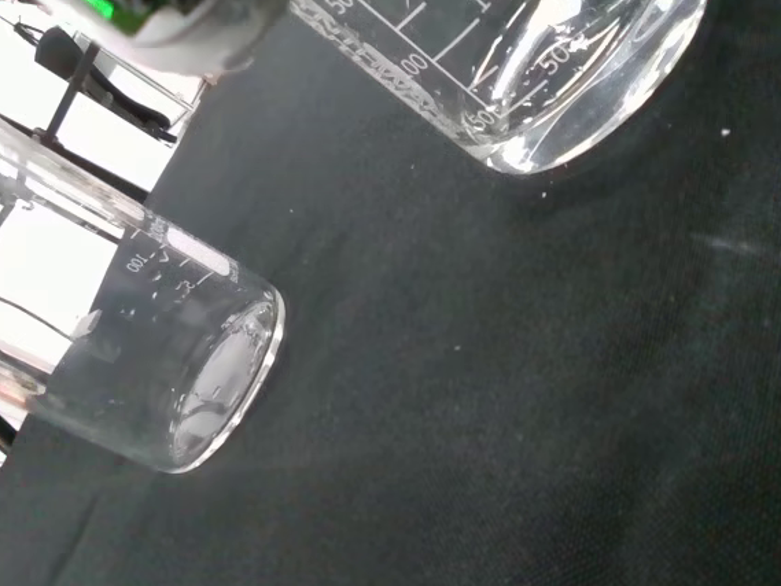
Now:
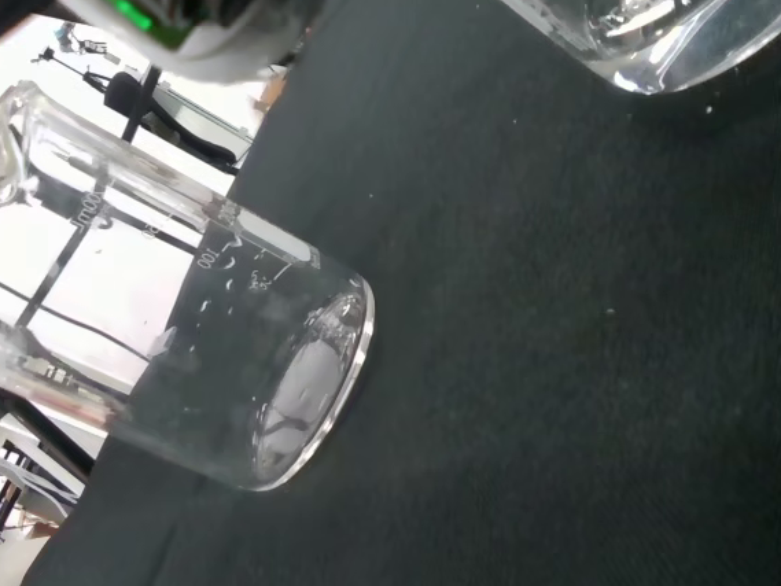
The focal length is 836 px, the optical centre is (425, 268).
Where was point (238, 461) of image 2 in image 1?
[156, 446]
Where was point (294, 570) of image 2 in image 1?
[199, 540]
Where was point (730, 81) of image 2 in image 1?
[561, 175]
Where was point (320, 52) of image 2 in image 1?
[260, 49]
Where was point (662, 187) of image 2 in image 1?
[505, 251]
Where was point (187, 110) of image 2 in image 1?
[121, 69]
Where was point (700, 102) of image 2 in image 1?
[539, 187]
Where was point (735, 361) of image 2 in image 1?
[527, 398]
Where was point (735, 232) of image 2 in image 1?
[544, 298]
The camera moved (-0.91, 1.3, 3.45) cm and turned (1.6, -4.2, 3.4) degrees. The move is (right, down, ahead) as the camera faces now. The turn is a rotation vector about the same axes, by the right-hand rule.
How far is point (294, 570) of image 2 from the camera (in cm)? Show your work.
Match in image 1: (199, 540)
Lens distortion: small
Without the rotation = (199, 540) rotated by (-1.6, 4.2, -3.4) degrees = (279, 572)
Disparity in x = 279 - 294 = -15 px
Pixels from centre = 279 - 425 = -146 px
Depth = (focal length · move right - pixels from centre · move ahead) / disparity = (836 · (-0.91) - (-146) · 3.45) / (-15) = (-760.76 - (-503.7)) / (-15) = -257.06 / (-15) = 17.1 cm
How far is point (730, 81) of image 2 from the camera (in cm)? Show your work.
Match in image 1: (561, 175)
Lens distortion: small
Without the rotation = (561, 175) rotated by (-1.6, 4.2, -3.4) degrees = (619, 188)
Disparity in x = 619 - 730 = -111 px
Pixels from centre = 619 - 425 = 194 px
Depth = (focal length · move right - pixels from centre · move ahead) / disparity = (836 · (-0.91) - 194 · 3.45) / (-111) = (-760.76 - 669.3) / (-111) = -1430.06 / (-111) = 12.9 cm
